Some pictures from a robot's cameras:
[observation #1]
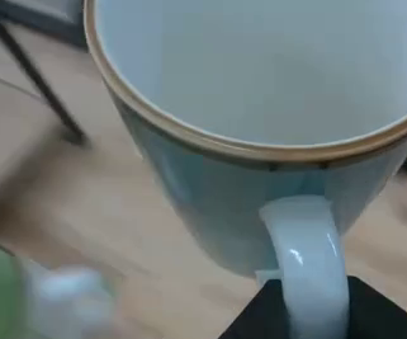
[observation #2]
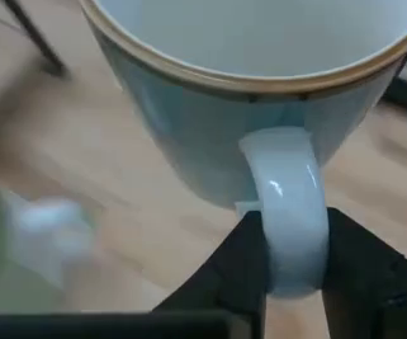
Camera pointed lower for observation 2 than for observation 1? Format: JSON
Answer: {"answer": "yes"}
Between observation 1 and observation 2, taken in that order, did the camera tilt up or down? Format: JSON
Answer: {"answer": "down"}
